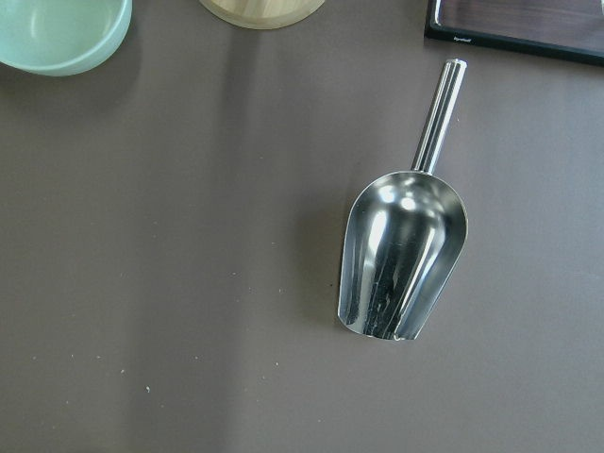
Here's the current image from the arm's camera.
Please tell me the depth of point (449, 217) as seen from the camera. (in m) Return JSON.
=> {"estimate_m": 0.354}
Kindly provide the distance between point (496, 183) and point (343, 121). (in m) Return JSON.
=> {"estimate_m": 0.150}
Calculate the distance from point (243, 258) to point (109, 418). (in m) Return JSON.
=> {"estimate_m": 0.179}
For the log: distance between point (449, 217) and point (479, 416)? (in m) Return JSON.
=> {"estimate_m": 0.181}
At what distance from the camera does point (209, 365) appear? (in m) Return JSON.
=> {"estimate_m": 0.381}
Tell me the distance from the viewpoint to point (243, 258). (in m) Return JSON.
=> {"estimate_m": 0.387}
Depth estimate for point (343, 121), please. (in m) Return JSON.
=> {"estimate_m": 0.397}
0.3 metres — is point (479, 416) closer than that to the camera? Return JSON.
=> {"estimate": false}
